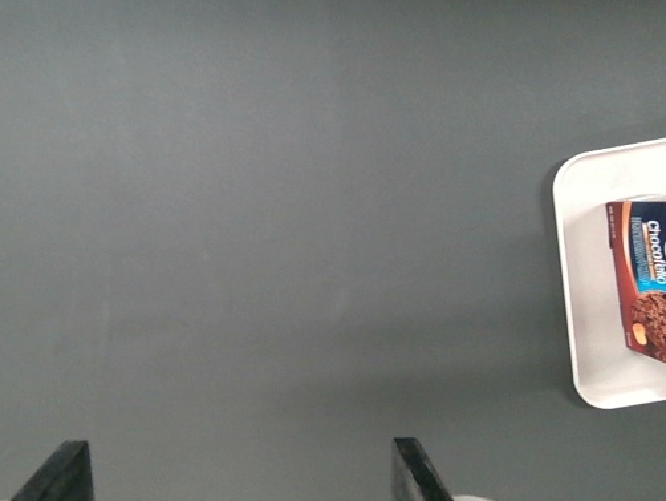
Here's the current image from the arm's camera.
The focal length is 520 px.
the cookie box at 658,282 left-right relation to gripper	Right
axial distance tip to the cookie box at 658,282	28 centimetres
